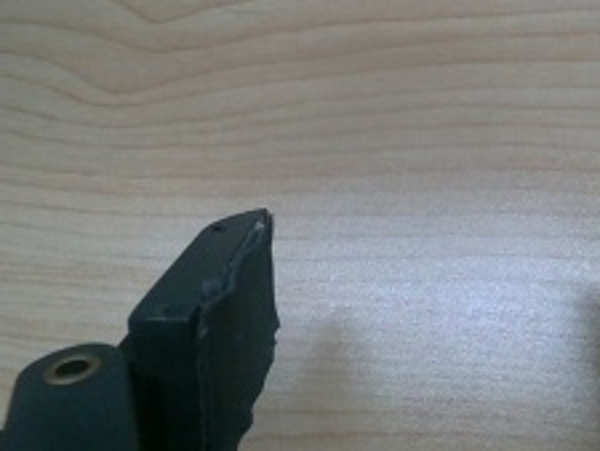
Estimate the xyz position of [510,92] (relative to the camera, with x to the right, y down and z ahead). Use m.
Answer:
(0.052, -0.033, 0.136)

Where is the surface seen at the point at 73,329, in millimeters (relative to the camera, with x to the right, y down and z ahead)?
(-51, 24, 142)

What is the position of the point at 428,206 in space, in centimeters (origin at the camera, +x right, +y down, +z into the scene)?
(3.0, -0.4, 13.1)

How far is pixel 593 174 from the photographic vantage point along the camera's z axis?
0.403 ft

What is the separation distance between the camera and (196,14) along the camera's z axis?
0.569 ft

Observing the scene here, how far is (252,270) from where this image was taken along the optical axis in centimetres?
8.6

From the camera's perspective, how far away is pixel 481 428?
0.109 metres

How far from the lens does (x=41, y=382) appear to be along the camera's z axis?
0.069 m

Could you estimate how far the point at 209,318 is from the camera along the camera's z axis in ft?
0.237

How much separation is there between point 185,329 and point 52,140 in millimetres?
117

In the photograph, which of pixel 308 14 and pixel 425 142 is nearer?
pixel 425 142

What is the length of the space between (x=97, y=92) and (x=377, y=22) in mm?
80

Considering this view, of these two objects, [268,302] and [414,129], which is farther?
[414,129]

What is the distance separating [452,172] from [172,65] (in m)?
0.085

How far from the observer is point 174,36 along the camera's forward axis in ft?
0.564

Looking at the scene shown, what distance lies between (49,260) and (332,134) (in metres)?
0.075

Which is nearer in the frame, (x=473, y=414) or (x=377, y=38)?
(x=473, y=414)

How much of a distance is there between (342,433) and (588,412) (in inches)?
1.91

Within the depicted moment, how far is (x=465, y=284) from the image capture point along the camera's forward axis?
0.398 ft

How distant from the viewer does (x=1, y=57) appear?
186 millimetres

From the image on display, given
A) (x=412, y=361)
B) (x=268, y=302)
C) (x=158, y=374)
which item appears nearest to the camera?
(x=158, y=374)

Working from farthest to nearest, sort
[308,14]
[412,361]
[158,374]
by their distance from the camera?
[308,14] > [412,361] > [158,374]

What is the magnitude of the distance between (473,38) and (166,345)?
0.115 metres
